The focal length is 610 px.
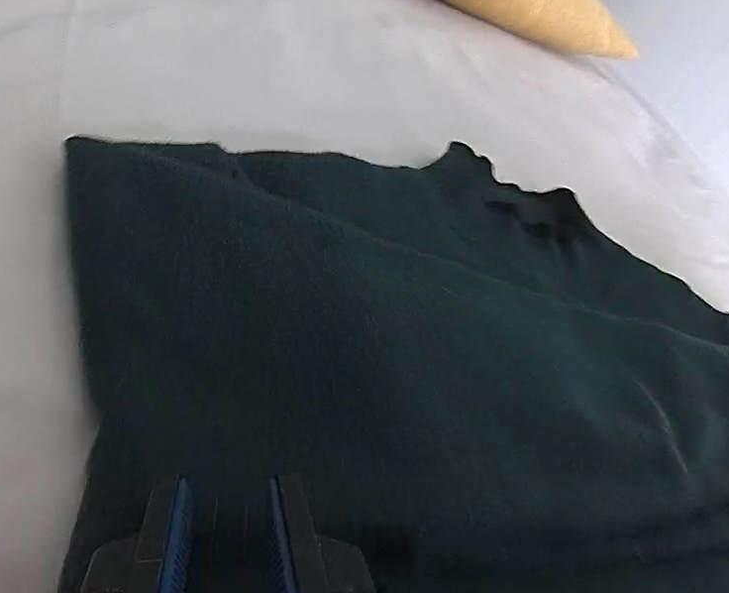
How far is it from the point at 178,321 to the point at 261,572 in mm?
83

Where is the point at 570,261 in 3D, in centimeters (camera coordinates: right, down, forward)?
(12.5, -2.2, 35.5)

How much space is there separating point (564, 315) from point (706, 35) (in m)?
1.880

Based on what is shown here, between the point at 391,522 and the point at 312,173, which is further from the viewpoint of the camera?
the point at 312,173

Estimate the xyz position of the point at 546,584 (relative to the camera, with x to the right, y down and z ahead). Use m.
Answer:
(0.069, 0.098, 0.194)

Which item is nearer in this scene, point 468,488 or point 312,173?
point 468,488

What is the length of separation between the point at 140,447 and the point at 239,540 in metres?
0.038

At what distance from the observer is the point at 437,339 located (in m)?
0.232

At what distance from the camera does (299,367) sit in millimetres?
196

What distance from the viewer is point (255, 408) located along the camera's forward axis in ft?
0.593

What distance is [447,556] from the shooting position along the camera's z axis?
0.180 metres

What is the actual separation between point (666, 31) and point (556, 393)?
200.8 cm

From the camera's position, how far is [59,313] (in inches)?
7.50

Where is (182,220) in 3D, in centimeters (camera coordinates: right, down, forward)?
(-6.5, -2.8, 21.4)

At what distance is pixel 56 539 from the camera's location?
14.3cm

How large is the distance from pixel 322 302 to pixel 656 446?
0.169m

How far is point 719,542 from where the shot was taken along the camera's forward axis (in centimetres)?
24.8

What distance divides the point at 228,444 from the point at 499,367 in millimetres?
117

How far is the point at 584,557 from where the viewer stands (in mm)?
206

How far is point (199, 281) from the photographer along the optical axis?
20.1 centimetres
